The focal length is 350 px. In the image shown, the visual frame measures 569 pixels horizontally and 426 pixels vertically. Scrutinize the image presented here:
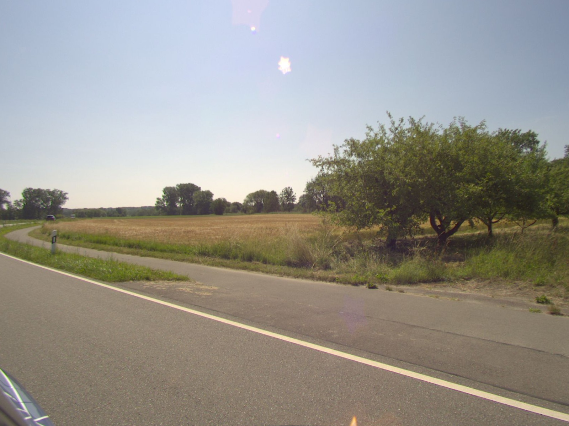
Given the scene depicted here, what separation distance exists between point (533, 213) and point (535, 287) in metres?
12.5

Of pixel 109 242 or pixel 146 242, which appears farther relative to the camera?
pixel 109 242

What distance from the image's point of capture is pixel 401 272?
8.72 metres

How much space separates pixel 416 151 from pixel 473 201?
2779 millimetres

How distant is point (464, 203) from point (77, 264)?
12842 mm

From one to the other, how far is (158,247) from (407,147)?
12.3 m

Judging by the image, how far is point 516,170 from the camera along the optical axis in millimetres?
13772

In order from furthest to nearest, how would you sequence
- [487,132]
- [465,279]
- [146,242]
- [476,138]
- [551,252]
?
1. [146,242]
2. [487,132]
3. [476,138]
4. [551,252]
5. [465,279]

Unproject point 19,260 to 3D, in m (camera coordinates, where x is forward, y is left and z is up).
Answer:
(13.63, 9.98, -1.74)

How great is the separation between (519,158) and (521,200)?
2835 mm

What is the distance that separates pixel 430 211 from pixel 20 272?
13.0 meters

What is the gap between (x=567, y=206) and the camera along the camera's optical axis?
2090 centimetres

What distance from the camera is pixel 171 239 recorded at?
2135 cm

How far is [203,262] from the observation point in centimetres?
1280

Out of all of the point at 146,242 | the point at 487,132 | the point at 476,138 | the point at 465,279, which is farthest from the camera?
the point at 146,242

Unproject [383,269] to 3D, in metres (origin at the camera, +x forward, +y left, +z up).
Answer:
(9.84, -2.77, -1.53)

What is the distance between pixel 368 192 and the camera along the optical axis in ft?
42.8

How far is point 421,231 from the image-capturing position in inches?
509

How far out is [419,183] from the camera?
41.4 ft

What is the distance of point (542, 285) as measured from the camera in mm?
7909

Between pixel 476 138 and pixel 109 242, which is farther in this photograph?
pixel 109 242

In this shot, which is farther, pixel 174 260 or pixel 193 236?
pixel 193 236

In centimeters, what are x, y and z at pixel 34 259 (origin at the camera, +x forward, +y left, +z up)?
(1302, 898, -164)
